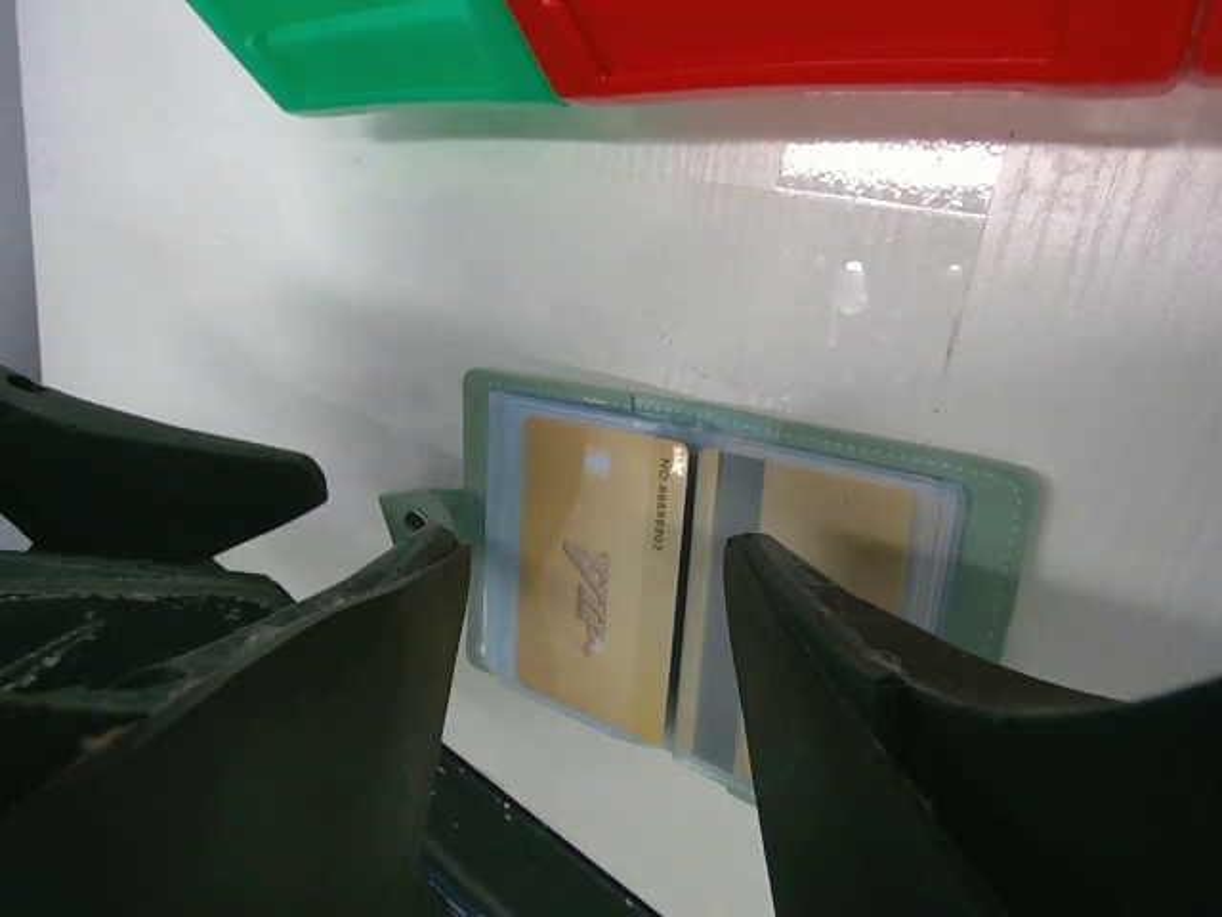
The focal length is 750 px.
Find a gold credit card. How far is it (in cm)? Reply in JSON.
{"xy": [604, 491], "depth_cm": 20.9}
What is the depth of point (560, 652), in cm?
22.6
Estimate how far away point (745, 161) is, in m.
0.18
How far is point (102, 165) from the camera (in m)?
0.41
